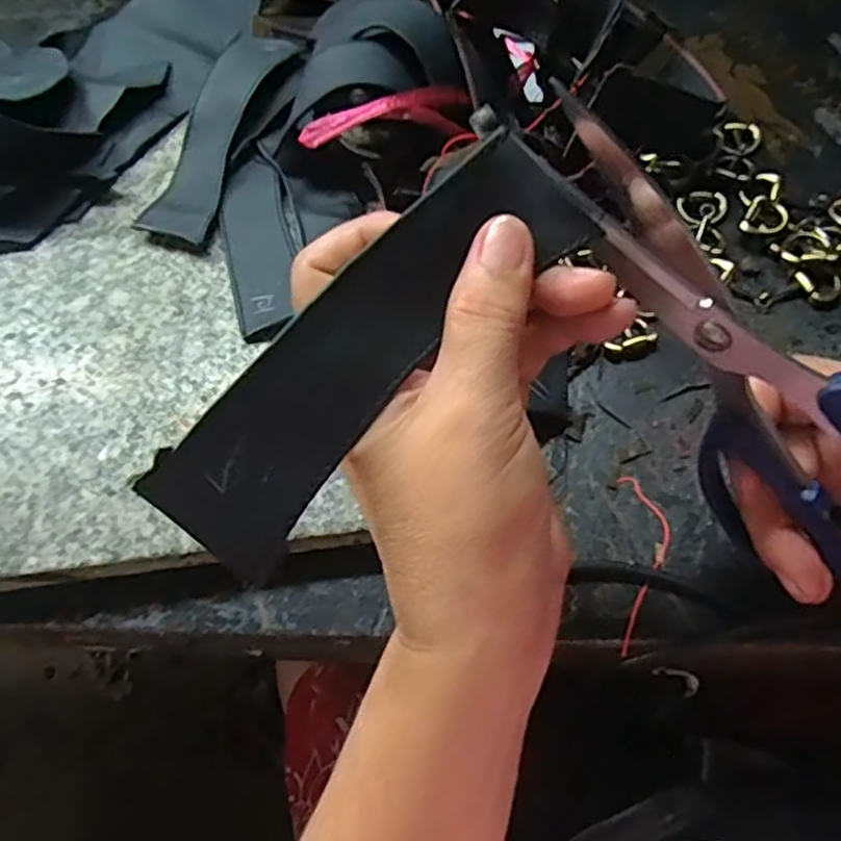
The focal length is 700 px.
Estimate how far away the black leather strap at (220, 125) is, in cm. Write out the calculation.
Opposite edges: (267, 38), (166, 237)
Physical size ~ 11.6 cm
Apparent size = sqrt((267 - 166)**2 + (237 - 38)**2) = 223 px
Distance = focal length * physical size / apparent size = 700 * 11.6 / 223 = 36.4 cm
